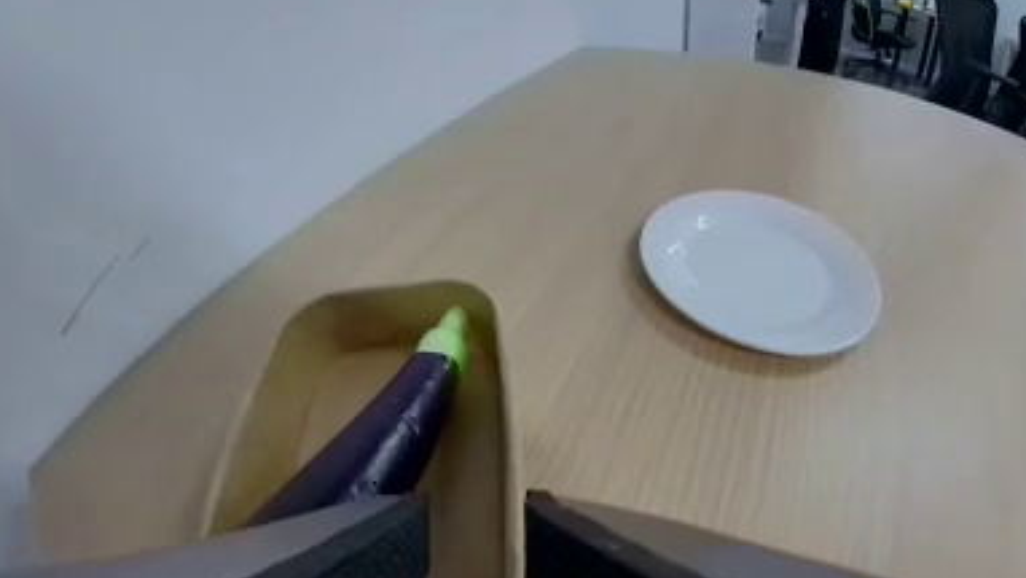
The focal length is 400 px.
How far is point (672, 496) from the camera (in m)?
0.15
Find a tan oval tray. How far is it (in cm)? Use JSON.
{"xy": [490, 487], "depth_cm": 16.2}
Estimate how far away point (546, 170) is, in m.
0.36
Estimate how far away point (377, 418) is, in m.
0.14
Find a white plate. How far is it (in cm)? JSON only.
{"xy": [764, 270], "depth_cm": 21.7}
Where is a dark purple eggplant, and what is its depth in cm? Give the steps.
Location: (385, 434)
Edge pixels: (356, 414), (421, 476)
Apparent span = √((421 - 356)² + (476 - 414)²) = 90 px
Real span ≈ 3.2 cm
Depth = focal length × real span / apparent span = 400 × 3.2 / 90 = 14.2 cm
